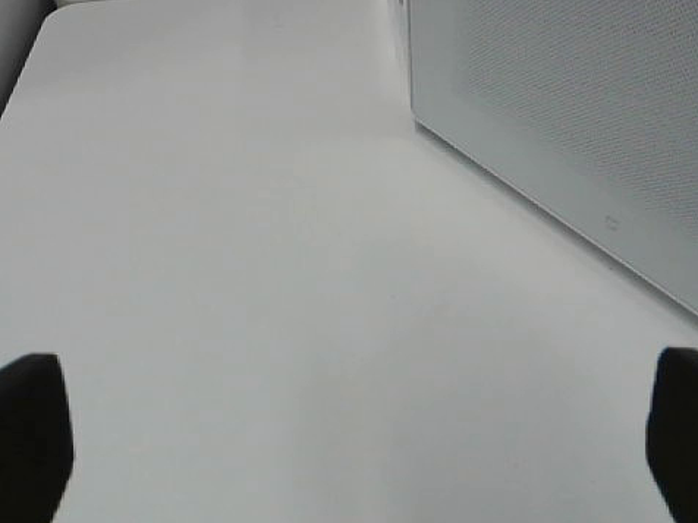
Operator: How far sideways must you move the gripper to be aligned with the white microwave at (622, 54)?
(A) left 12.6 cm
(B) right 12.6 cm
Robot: (B)
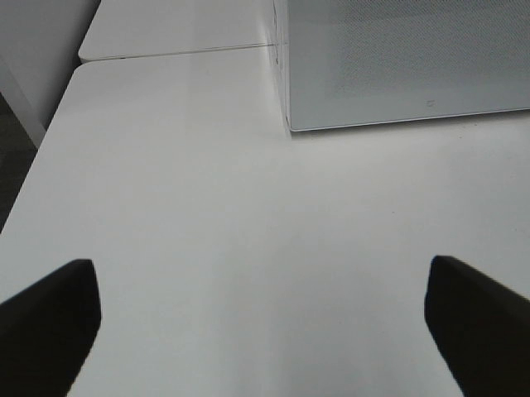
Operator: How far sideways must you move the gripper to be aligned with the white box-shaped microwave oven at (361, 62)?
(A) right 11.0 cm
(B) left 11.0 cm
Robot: (A)
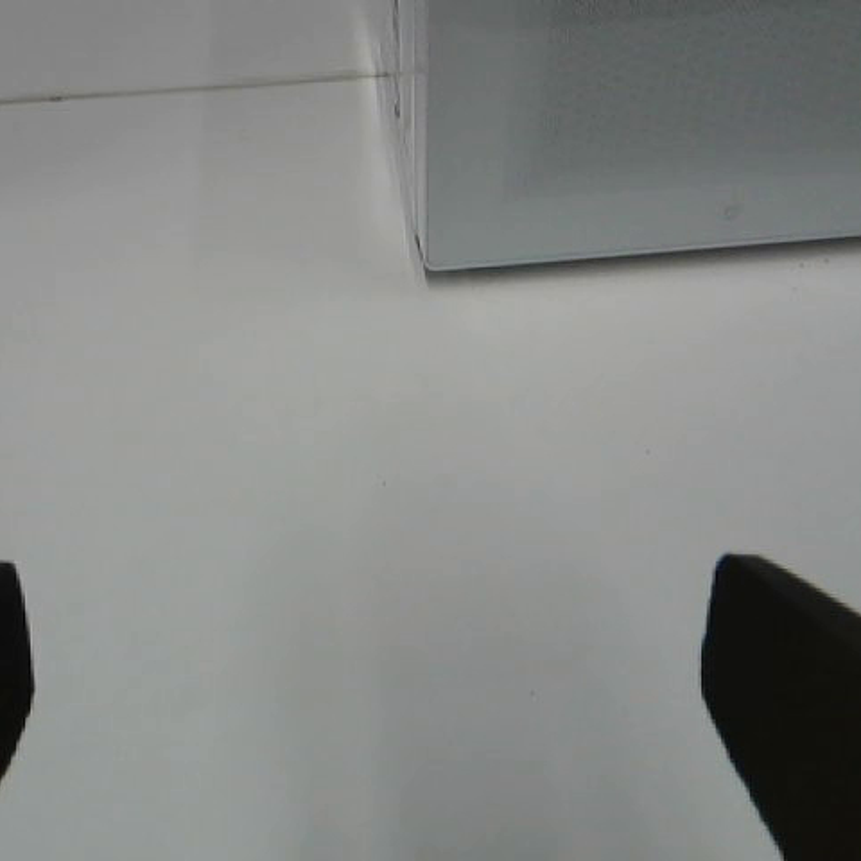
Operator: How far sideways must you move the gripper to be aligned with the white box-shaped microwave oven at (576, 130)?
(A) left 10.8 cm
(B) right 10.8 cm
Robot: (B)
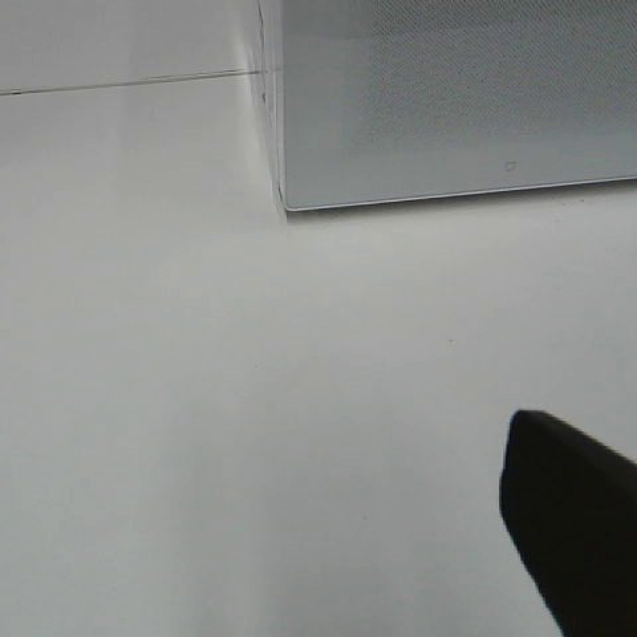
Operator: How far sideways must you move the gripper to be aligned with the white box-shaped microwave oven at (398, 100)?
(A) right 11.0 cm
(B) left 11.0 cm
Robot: (A)
